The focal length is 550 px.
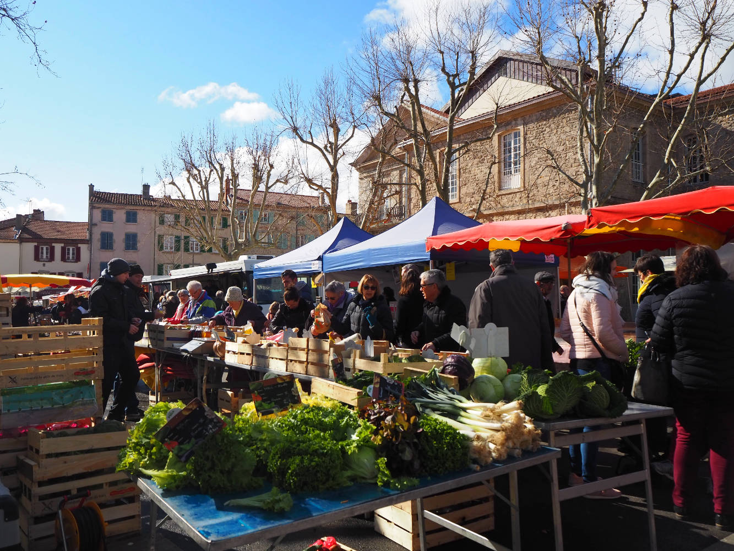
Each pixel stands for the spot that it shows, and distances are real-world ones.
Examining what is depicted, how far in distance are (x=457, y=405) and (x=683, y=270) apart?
6.72ft

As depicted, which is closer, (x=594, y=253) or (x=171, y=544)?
(x=171, y=544)

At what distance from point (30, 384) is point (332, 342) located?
7.14ft

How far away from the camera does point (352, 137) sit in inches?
814

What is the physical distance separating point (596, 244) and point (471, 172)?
47.9 feet

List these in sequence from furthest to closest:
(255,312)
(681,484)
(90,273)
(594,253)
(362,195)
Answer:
(90,273) > (362,195) > (255,312) > (594,253) > (681,484)

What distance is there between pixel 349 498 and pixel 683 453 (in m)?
2.81

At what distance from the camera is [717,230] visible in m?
6.13

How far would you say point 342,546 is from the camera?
271 centimetres

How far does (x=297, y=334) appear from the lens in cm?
552

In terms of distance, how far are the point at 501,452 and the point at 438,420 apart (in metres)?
0.30

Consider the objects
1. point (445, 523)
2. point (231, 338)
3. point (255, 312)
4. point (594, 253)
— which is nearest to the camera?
point (445, 523)

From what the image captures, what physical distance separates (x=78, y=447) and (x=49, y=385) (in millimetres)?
678

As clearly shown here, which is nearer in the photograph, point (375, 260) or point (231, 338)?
point (231, 338)

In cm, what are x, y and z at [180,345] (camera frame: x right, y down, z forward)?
(-227, 85, 675)

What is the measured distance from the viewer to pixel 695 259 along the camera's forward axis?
3654 mm

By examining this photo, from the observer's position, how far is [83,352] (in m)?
4.34

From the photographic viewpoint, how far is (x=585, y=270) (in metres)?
4.59

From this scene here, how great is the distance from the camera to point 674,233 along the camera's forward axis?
19.5 feet

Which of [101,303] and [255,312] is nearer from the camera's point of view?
[101,303]

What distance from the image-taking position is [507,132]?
21047 mm

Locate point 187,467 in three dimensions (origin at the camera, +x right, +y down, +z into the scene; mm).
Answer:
(-683, 730, 2107)

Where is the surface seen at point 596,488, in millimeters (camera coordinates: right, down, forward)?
(1259, 1167, 3039)
